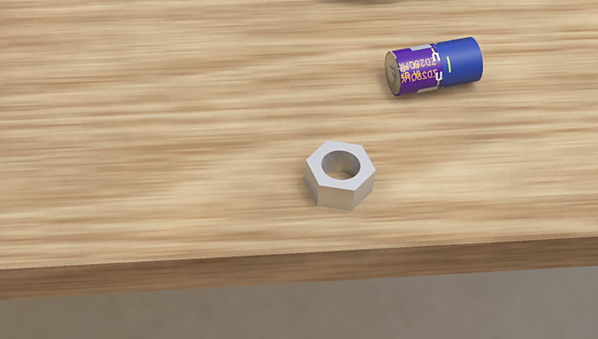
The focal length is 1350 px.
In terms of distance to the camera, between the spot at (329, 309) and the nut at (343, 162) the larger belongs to the spot at (329, 309).
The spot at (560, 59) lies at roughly 0.798m from the camera.
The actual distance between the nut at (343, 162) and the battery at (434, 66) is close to 0.081m.
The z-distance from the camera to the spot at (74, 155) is 0.725m.
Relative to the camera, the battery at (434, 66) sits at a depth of 0.755m.
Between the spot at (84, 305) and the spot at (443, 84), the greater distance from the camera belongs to the spot at (84, 305).
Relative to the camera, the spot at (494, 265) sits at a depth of 0.722m.
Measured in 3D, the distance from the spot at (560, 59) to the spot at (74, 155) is 0.290m.
